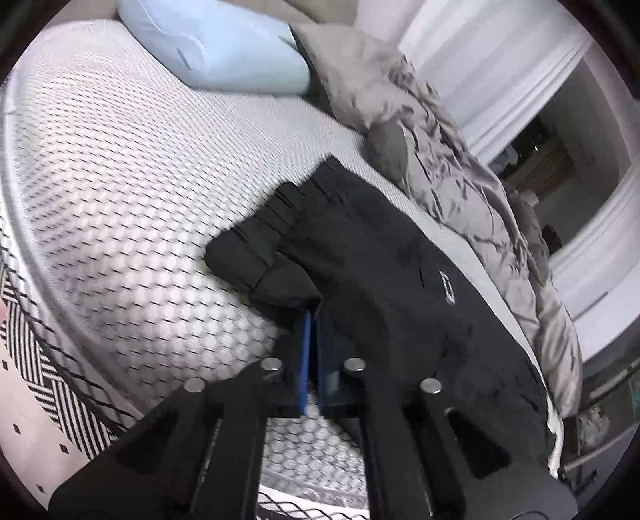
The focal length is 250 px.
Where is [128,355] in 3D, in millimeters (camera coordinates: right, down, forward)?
(-99, 54, 97)

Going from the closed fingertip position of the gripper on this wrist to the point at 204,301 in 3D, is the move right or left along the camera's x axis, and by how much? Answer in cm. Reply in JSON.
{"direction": "left", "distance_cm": 6.9}

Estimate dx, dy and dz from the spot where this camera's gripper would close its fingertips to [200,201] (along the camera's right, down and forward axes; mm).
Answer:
(-95, -80, 60)

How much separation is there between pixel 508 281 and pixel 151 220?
1.011 meters

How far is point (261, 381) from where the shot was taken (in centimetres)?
7.1

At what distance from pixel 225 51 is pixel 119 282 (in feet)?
1.342

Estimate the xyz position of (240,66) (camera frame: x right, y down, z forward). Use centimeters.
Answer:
(-13.2, -33.7, 33.3)

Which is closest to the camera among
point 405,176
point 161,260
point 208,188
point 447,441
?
point 447,441

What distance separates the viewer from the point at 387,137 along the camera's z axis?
1.941ft

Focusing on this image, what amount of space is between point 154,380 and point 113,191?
5.51 inches

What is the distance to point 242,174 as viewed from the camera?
9.67 inches

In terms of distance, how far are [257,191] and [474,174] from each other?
0.928 metres

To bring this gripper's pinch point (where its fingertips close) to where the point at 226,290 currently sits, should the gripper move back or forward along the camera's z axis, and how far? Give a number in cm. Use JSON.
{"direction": "forward", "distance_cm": 2.8}

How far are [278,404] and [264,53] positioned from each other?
0.553m

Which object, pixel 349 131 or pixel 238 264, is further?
pixel 349 131

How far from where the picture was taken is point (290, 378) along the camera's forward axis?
77mm

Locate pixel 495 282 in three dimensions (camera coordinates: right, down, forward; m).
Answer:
(0.656, 0.098, 0.713)

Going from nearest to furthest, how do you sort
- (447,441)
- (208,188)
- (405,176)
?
(447,441) → (208,188) → (405,176)

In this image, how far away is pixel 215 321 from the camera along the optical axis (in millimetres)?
141

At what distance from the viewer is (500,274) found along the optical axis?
711 mm

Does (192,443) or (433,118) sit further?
(433,118)

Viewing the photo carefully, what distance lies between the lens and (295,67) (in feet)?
1.549

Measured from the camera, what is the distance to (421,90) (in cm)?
69.5

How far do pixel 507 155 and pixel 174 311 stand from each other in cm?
448.8

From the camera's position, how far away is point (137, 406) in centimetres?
8.4

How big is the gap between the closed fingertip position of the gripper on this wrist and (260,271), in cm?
4.1

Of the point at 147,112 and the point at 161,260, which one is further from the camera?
the point at 147,112
